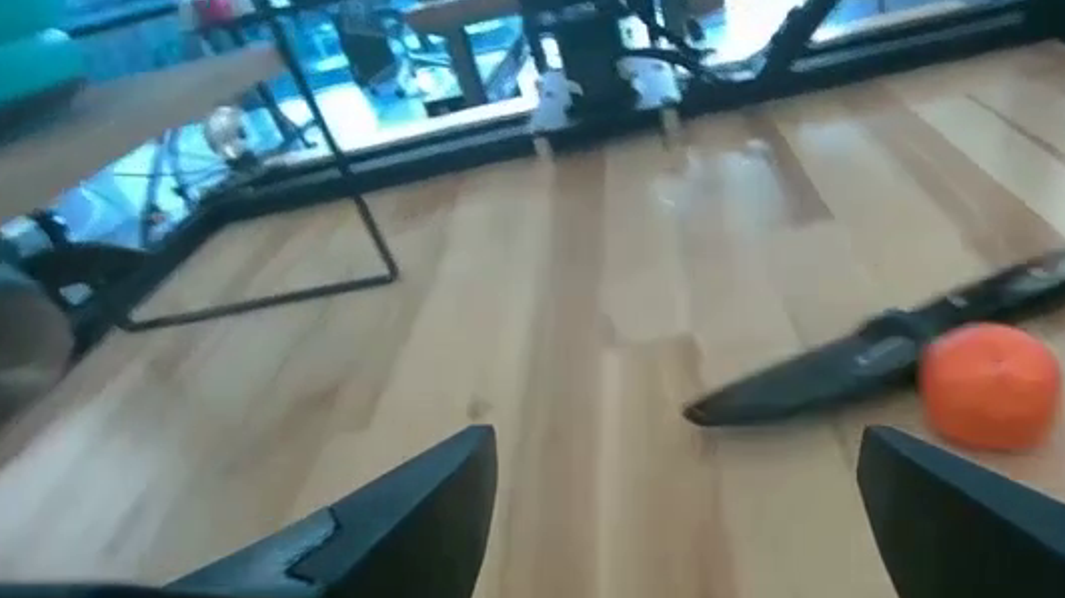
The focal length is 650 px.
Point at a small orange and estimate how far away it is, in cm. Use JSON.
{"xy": [989, 367], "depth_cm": 20.3}
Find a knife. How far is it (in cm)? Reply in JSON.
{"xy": [855, 367], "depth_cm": 24.0}
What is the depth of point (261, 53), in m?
0.32
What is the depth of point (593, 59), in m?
0.52
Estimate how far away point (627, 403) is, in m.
0.27
